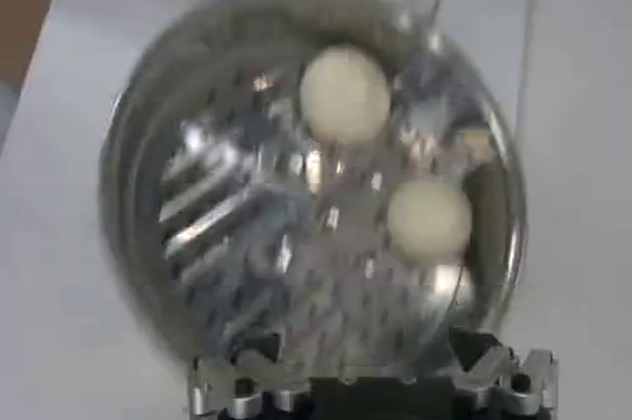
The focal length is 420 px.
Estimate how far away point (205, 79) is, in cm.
30.8
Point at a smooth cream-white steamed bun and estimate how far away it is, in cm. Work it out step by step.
Location: (343, 83)
Endpoints: (344, 46), (344, 143)
Apparent size = 143 - 46 = 97 px
True size ≈ 7.4 cm
Depth = focal length * true size / apparent size = 420 * 7.4 / 97 = 32.0 cm
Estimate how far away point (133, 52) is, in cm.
45.2
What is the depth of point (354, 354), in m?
0.340
